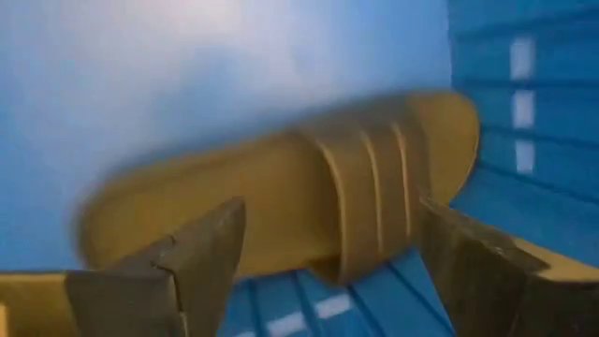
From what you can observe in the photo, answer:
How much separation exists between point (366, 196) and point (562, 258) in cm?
10.1

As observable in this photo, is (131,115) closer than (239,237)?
No

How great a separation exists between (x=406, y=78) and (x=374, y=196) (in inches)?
3.99

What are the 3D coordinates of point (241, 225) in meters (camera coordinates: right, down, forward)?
(-0.020, 0.020, 0.107)

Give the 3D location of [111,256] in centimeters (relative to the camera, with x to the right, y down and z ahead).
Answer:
(-10.5, 5.0, 16.9)

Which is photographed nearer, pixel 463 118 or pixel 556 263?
pixel 556 263

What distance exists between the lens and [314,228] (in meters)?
0.185

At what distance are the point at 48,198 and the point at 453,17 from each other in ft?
0.907

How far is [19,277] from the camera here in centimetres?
3.5

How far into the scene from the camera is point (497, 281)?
0.066m

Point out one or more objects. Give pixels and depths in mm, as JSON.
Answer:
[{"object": "slide", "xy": [309, 202], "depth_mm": 178}]

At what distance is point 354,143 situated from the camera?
15.9cm

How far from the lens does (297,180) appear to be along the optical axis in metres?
0.175

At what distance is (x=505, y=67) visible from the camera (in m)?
0.173

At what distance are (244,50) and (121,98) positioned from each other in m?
0.079

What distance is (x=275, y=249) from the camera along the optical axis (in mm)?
187

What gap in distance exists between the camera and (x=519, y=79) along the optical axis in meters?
0.168

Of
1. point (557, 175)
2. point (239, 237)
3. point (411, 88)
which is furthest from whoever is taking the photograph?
point (411, 88)
